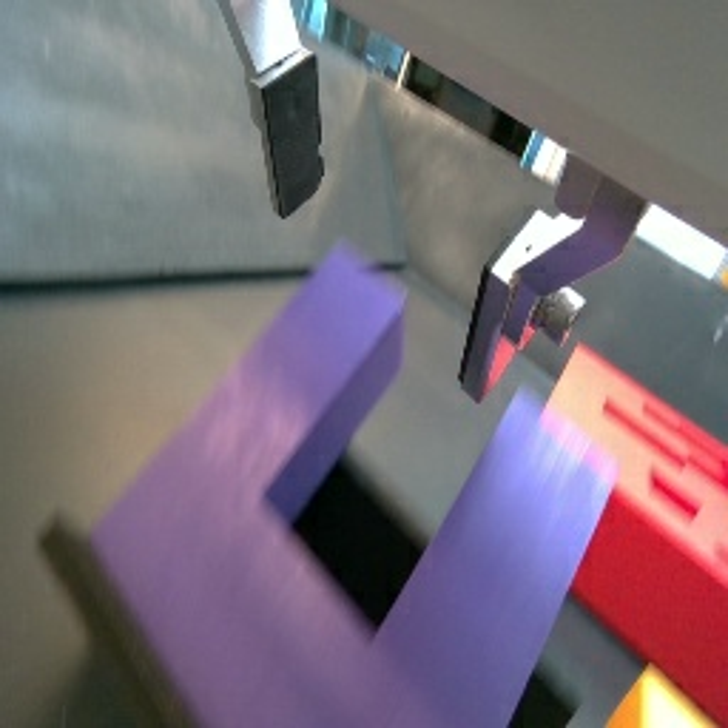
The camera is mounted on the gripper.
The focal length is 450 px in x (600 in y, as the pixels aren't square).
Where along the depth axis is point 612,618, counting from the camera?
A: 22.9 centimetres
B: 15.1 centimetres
A: 22.9 centimetres
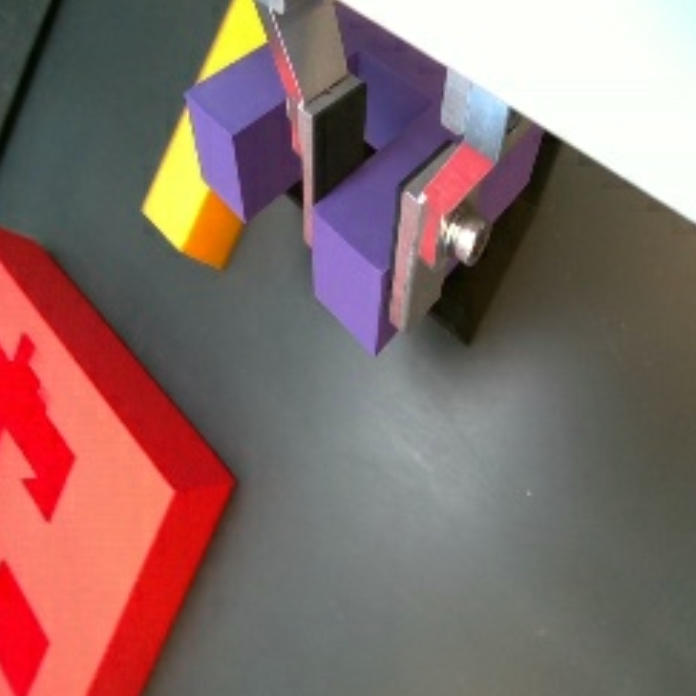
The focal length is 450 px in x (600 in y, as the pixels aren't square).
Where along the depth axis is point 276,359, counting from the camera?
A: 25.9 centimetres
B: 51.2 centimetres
A: 25.9 centimetres
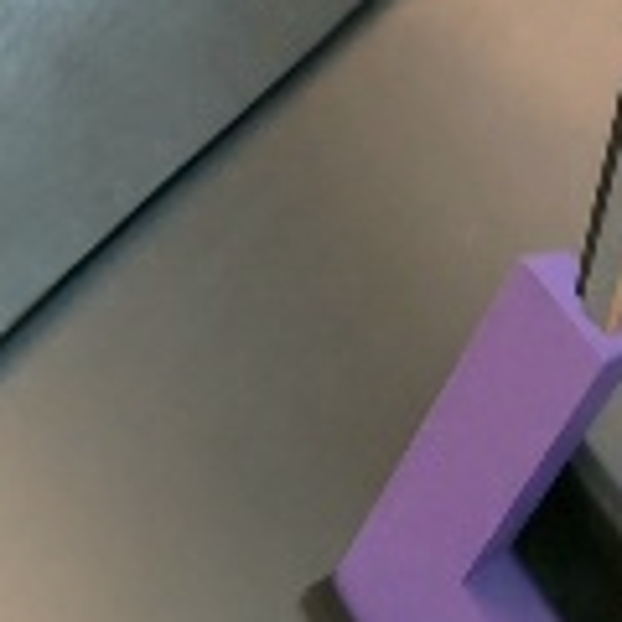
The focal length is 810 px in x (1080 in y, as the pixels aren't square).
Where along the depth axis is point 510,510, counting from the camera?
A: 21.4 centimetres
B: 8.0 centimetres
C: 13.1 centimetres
A: 21.4 centimetres
